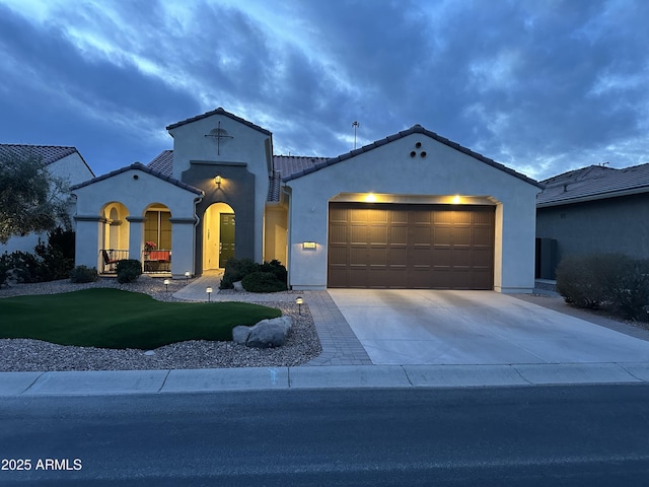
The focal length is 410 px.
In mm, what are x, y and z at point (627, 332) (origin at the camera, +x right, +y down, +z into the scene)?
(6041, 1771, 8281)

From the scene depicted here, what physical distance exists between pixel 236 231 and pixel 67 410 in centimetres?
1272

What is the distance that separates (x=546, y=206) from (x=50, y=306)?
17974mm

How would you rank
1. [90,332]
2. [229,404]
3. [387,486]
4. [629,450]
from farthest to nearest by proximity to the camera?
[90,332] → [229,404] → [629,450] → [387,486]

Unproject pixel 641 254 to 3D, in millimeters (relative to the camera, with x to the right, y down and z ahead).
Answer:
(10436, 351, 13664)

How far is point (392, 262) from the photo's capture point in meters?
13.4

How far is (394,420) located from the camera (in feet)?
14.4

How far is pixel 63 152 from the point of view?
21047 mm

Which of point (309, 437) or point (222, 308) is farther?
point (222, 308)

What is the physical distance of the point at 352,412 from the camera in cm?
459

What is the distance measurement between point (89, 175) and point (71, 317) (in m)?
18.9

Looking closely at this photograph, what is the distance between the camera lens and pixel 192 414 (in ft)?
14.7

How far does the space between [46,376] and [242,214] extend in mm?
11994

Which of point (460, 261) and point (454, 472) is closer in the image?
point (454, 472)

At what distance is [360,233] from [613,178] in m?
11.4

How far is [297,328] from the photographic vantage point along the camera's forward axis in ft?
26.2

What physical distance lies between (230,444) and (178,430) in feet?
2.05

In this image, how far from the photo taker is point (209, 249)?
18.5 m

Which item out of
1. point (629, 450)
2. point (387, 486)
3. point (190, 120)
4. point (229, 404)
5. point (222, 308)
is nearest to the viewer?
point (387, 486)

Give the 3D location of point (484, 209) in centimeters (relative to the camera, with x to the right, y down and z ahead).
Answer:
(523, -111, 1359)

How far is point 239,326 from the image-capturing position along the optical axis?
23.7 feet

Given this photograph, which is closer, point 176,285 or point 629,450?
point 629,450

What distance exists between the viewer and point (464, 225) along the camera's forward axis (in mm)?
13578
